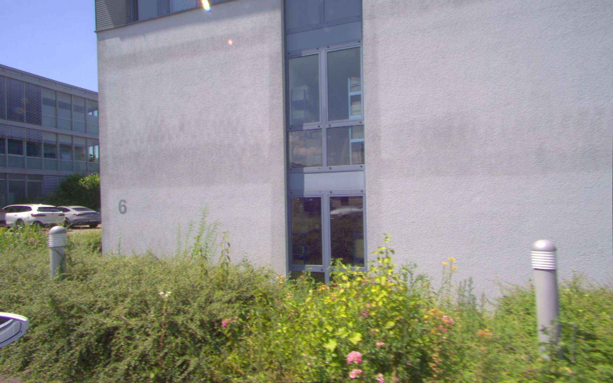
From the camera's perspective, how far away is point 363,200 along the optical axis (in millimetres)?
6908

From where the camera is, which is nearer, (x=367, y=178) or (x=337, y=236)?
(x=367, y=178)

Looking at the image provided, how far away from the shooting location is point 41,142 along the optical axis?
2703 cm

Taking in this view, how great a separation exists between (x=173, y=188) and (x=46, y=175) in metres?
26.3

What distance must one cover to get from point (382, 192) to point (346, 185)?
2.68 feet

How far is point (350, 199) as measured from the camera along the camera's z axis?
7072 millimetres

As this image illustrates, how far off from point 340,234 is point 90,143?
2942 centimetres

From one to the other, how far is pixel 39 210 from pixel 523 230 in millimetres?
22045

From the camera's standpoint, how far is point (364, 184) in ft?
22.8

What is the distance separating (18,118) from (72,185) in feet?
21.5

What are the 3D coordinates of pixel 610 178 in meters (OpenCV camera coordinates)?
(5.33, -0.32, 5.50)

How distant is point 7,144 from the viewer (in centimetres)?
2866

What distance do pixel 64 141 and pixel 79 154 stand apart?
422 centimetres

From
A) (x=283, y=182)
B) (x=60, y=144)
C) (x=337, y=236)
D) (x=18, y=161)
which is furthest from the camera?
(x=60, y=144)

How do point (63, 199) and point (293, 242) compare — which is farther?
point (63, 199)

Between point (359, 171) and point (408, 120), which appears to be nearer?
point (408, 120)

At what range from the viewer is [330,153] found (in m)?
8.08

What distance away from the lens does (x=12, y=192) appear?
2486 centimetres

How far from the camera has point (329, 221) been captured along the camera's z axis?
7203 millimetres

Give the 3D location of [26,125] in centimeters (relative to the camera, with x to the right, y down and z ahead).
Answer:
(-2282, -564, 2547)

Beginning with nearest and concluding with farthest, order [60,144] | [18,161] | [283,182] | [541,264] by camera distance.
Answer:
1. [541,264]
2. [283,182]
3. [18,161]
4. [60,144]

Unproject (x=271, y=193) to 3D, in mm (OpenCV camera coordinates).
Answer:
(-839, -89, 7500)

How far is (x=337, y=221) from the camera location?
438 inches
